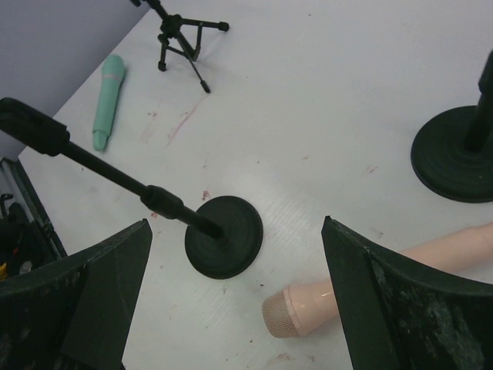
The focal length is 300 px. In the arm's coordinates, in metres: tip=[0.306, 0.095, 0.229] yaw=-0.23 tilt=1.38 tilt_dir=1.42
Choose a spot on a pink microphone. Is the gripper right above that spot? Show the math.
Pink microphone: pixel (298, 308)
Where the gripper would land: (314, 286)
Offset right in the picture ≈ -0.015 m
Offset up in the picture ≈ -0.021 m
Picture right, in the arm's axes = (cos(yaw), sin(yaw)) = (cos(-0.23), sin(-0.23)) = (0.974, -0.228)
Picture up, in the arm's axes = (-sin(yaw), cos(yaw)) = (0.228, 0.974)
Move = offset right × picture right + offset up × picture up = -0.015 × (0.974, -0.228) + (-0.021) × (0.228, 0.974) = (-0.019, -0.017) m
Goal = tip + move = (0.306, 0.095) + (-0.019, -0.017) = (0.287, 0.078) m
Length of the move = √((-0.019)² + (-0.017)²) = 0.025 m
Lined up (within 0.02 m)? 0.025 ≥ 0.02, so no
